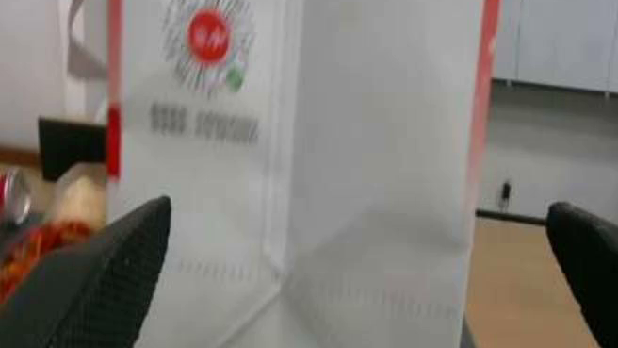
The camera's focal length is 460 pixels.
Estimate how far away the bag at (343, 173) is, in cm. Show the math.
Physical size ≈ 17.6 cm
Edges: (123, 166), (468, 177)
Size in pixels = √((468 − 123)² + (177 − 166)²) = 345 px
Depth = focal length × physical size ÷ size in pixels = 460 × 17.6 ÷ 345 = 23.5 cm
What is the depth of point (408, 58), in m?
0.216
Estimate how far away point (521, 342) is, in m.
0.402
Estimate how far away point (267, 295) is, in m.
0.247
